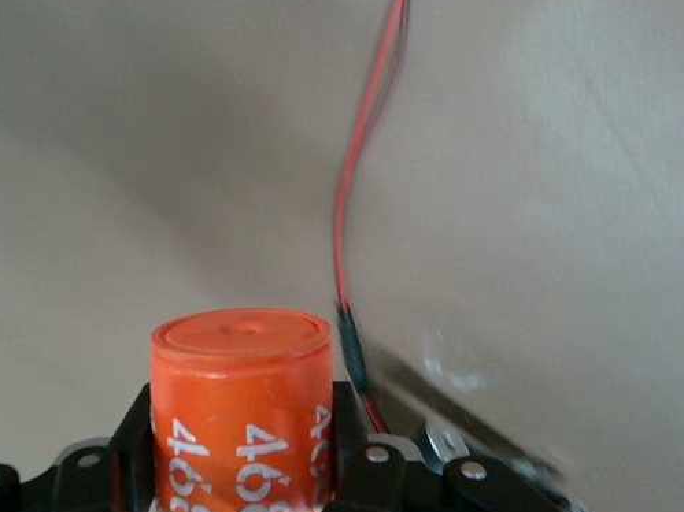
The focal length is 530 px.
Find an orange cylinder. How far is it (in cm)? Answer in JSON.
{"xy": [240, 375], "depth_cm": 11.3}
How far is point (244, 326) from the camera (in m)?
0.140
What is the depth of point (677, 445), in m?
0.297
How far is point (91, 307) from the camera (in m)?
0.337
